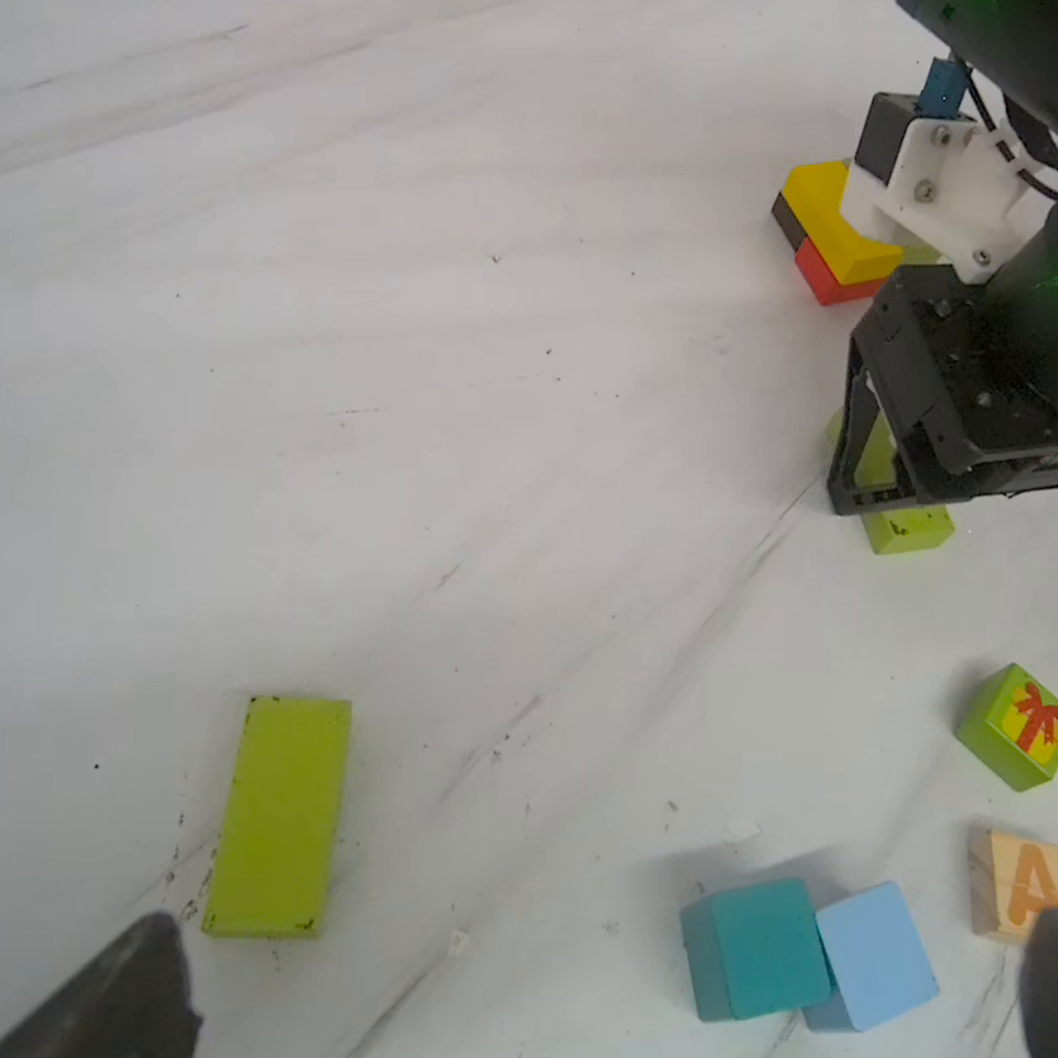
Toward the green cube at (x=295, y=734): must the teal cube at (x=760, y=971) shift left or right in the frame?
Left
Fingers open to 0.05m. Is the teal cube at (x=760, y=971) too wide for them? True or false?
False
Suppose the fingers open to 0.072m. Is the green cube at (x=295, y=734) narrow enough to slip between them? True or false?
True
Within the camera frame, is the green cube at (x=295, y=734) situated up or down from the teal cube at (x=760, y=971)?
Up
